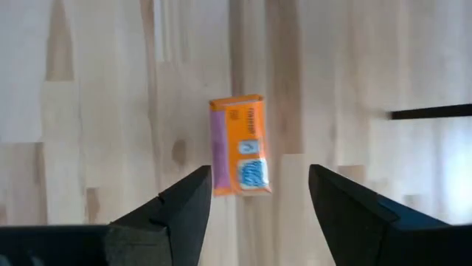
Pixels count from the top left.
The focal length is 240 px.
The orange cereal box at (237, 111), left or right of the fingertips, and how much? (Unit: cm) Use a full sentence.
The TCP must translate sideways to align with the orange cereal box at (237, 111), by 1.3cm left.
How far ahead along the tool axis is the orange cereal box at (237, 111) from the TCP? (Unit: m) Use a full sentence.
In the pointing direction, the distance still to close between the jaws and the orange cereal box at (237, 111) is 0.066m.
